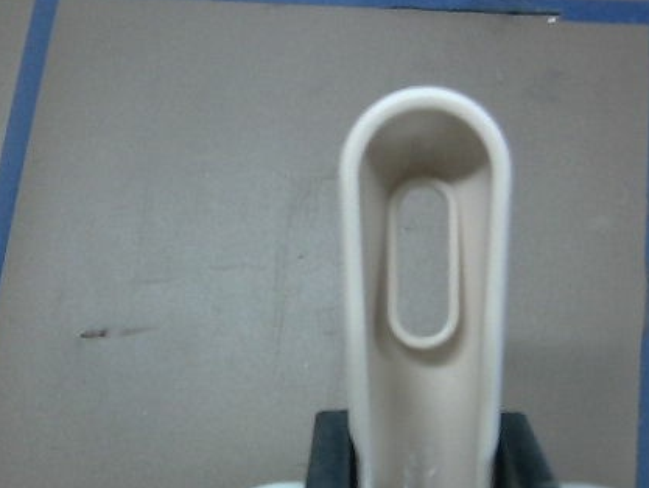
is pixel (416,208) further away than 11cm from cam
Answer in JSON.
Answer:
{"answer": true}
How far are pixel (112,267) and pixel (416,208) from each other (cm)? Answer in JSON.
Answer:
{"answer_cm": 11.4}
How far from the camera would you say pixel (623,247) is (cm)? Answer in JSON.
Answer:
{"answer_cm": 24.3}
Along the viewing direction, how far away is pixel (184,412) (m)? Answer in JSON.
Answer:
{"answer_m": 0.253}
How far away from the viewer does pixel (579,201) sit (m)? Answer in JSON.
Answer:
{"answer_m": 0.249}
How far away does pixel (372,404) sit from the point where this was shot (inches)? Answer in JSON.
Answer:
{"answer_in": 6.0}
